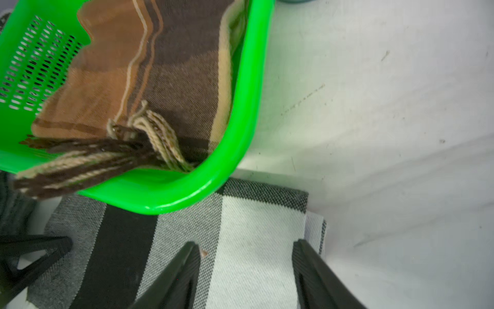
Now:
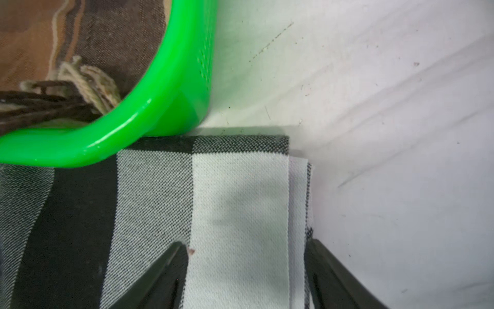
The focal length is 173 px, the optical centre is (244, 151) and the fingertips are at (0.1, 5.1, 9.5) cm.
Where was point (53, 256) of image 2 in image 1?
[103, 263]
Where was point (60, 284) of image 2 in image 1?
[106, 280]
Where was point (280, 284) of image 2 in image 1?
out of view
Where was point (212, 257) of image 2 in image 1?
[230, 289]
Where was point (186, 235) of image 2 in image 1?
[210, 264]
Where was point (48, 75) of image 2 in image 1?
[120, 111]
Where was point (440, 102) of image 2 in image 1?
[463, 183]
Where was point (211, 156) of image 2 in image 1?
[239, 200]
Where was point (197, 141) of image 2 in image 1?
[228, 184]
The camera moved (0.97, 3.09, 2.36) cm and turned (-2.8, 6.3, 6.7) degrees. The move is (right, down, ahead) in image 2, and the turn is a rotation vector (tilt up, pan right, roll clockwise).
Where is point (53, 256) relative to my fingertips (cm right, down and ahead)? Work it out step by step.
Match in image 1: (103, 263)
Lens distortion: small
Without the rotation = (103, 263) rotated by (2.8, -6.3, -6.7) degrees = (89, 279)
Shift in x = 89 - 53 = 36 px
Pixels from centre = 89 - 244 = -155 px
Depth = (focal length * move right - pixels from centre * move ahead) / shift = (173 * 0.97 - (-155) * 2.36) / 36 = (167.81 - (-365.8)) / 36 = 533.61 / 36 = 14.8 cm
Right of the camera ~ -16.4 cm
Down from the camera ~ 8.4 cm
From the fingertips = (right, down, depth) - fingertips = (-16.4, 8.4, 14.8) - (0.1, 5.1, 9.5) = (-16.5, 3.3, 5.3) cm
Would the fingertips close on that exact spot? no
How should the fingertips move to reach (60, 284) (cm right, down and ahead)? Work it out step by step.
Match in image 1: (106, 280)
Lens distortion: small
Without the rotation = (106, 280) rotated by (2.8, -6.3, -6.7) degrees = (95, 295)
Shift in x = 95 - 60 = 35 px
Pixels from centre = 95 - 244 = -149 px
Depth = (focal length * move right - pixels from centre * move ahead) / shift = (173 * 0.97 - (-149) * 2.36) / 35 = (167.81 - (-351.64)) / 35 = 519.45 / 35 = 14.8 cm
Right of the camera ~ -15.7 cm
Down from the camera ~ 10.6 cm
From the fingertips = (right, down, depth) - fingertips = (-15.7, 10.6, 14.8) - (0.1, 5.1, 9.5) = (-15.8, 5.5, 5.3) cm
Would the fingertips close on that exact spot? no
